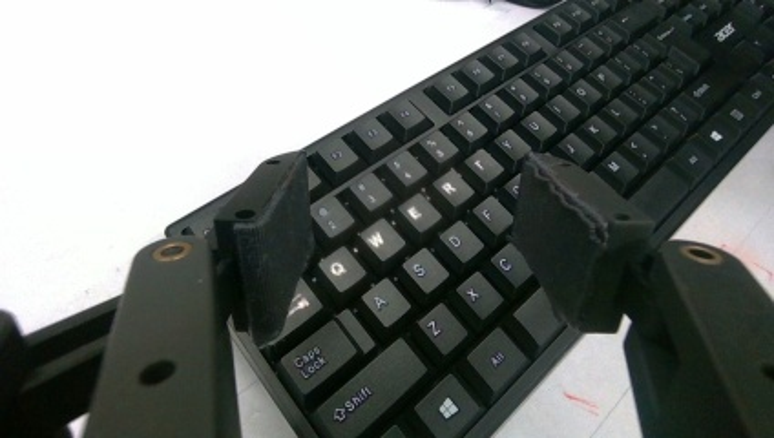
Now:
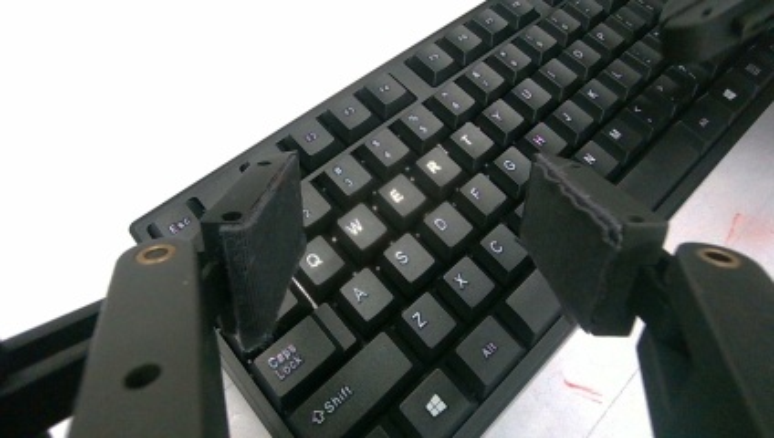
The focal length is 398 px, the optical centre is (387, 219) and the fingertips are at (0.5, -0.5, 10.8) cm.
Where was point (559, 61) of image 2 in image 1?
[564, 97]
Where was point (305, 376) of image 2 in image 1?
[328, 377]
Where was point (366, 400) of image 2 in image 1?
[383, 400]
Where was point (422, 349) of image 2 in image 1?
[436, 356]
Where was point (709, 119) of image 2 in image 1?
[698, 157]
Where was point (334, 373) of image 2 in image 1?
[355, 374]
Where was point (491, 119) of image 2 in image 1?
[502, 147]
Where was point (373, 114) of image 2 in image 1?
[394, 137]
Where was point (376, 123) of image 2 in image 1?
[397, 145]
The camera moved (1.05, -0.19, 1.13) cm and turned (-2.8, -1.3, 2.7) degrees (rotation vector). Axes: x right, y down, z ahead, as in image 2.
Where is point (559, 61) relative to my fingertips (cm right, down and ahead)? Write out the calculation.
Same point in image 1: (564, 97)
Lens distortion: small
Corrected for the turn = (564, 97) rotated by (2.8, 1.3, -2.7) degrees = (571, 65)
Shift in x = 571 - 559 = 12 px
Pixels from centre = 571 - 387 = 184 px
Depth = (focal length · move right - pixels from centre · move ahead) / shift = (398 · 1.05 - 184 · 1.13) / 12 = (417.9 - 207.92) / 12 = 209.98 / 12 = 17.5 cm
Right of the camera = (x - centre x) · depth / focal length = (559 - 387) · 17.5 / 398 = 7.6 cm
Down from the camera = (y - centre y) · depth / focal length = (61 - 219) · 17.5 / 398 = -6.9 cm
From the fingertips = (right, down, depth) - fingertips = (7.6, -6.9, 17.5) - (0.5, -0.5, 10.8) = (7.1, -6.4, 6.7) cm
Would the fingertips close on that exact spot? no
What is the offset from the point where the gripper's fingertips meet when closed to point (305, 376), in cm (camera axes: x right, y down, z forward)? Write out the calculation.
Same point in image 1: (328, 377)
Lens distortion: small
Corrected for the turn = (328, 377) rotated by (2.8, 1.3, -2.7) degrees = (345, 357)
Shift in x = 345 - 305 = 40 px
Pixels from centre = 345 - 387 = -42 px
Depth = (focal length · move right - pixels from centre · move ahead) / shift = (398 · 1.05 - (-42) · 1.13) / 40 = (417.9 - (-47.46)) / 40 = 465.36 / 40 = 11.6 cm
Right of the camera = (x - centre x) · depth / focal length = (305 - 387) · 11.6 / 398 = -2.4 cm
Down from the camera = (y - centre y) · depth / focal length = (376 - 219) · 11.6 / 398 = 4.6 cm
From the fingertips = (right, down, depth) - fingertips = (-2.4, 4.6, 11.6) - (0.5, -0.5, 10.8) = (-2.9, 5.1, 0.8) cm
Would the fingertips close on that exact spot? no
